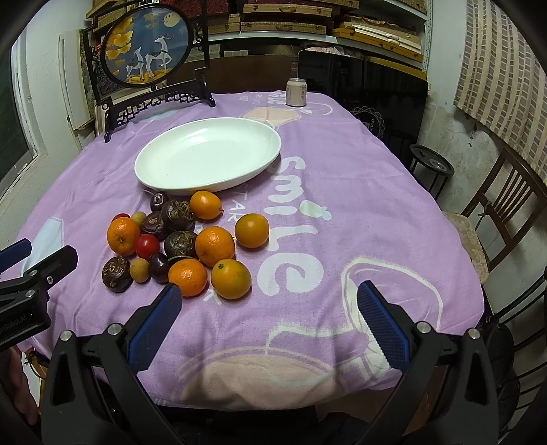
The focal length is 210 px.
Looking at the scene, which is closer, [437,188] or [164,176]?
[164,176]

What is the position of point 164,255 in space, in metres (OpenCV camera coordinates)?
(-0.109, 0.032, 0.194)

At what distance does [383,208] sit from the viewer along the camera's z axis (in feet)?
0.865

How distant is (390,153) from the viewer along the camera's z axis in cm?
37.4

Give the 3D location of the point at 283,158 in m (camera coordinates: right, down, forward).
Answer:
(0.022, -0.112, 0.350)

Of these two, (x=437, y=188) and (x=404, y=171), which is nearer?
(x=404, y=171)

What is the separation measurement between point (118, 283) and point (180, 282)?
0.080m

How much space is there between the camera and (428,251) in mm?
208

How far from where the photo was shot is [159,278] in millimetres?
181

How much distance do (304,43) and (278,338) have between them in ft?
5.111

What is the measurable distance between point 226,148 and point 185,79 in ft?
3.709

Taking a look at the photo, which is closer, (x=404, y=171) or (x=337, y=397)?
(x=337, y=397)

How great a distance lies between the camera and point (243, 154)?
0.351 metres

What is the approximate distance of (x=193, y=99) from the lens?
0.615 meters

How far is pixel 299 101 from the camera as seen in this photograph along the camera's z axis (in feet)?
1.865

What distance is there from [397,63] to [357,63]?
0.320m

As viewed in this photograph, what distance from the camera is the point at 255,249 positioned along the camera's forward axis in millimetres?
226
